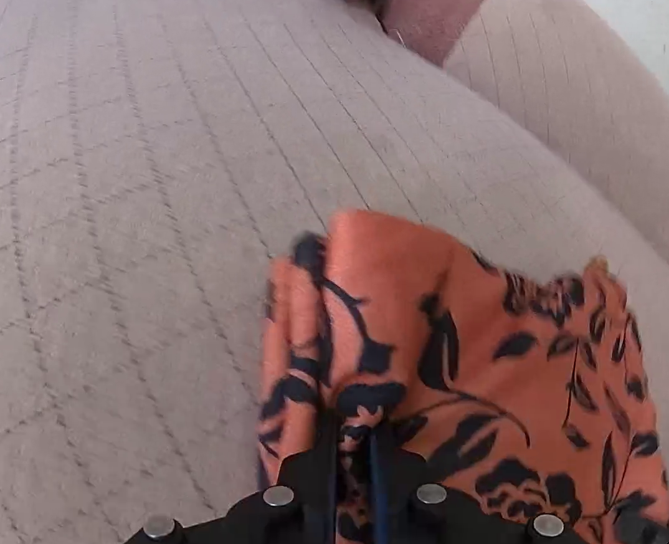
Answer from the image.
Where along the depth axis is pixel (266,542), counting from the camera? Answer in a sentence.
The distance from the camera to pixel (266,542) is 6.0 cm.
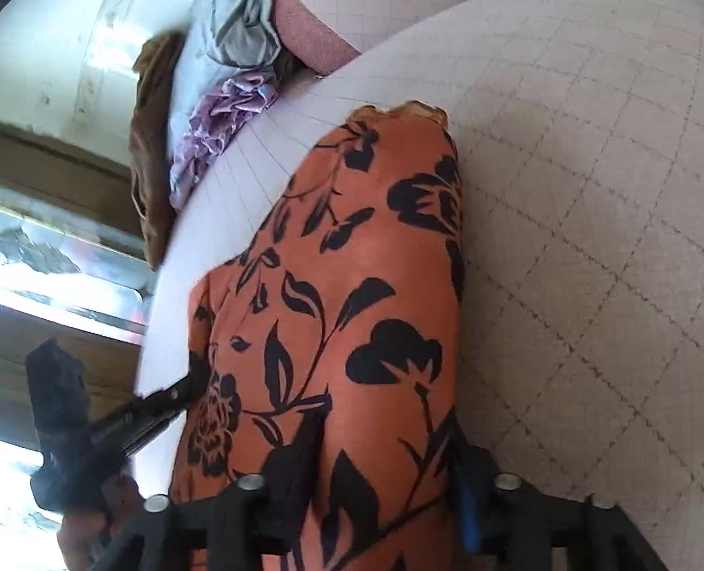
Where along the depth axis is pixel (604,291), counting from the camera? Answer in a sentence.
The distance from the camera to pixel (604,291) is 10.1 cm.
